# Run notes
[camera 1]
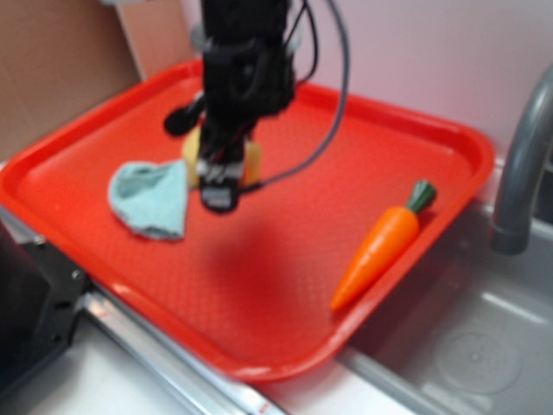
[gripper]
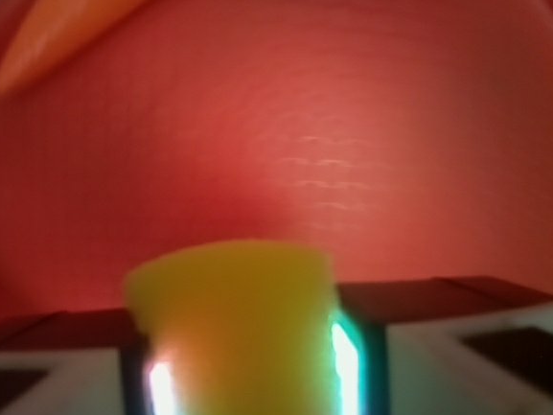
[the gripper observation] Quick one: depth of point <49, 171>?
0.105 meters.
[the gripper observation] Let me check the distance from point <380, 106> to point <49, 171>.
0.121 meters.
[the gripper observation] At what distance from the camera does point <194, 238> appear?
0.115 meters.
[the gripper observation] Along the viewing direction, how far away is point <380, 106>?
0.115 meters.
